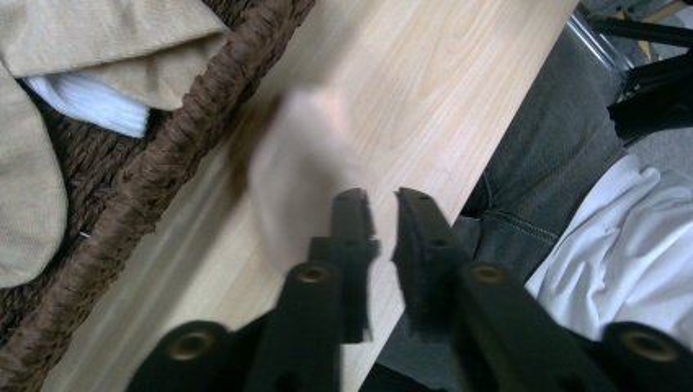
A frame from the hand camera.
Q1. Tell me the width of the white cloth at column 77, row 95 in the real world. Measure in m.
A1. Around 0.019 m, I'd say.

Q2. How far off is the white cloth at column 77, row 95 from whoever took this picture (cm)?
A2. Close to 15.8 cm.

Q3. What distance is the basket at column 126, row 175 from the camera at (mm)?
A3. 87 mm from the camera.

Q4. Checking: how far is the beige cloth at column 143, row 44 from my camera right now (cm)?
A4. Somewhere near 15.0 cm.

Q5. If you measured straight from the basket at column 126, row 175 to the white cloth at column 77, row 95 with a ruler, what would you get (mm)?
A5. My estimate is 105 mm.

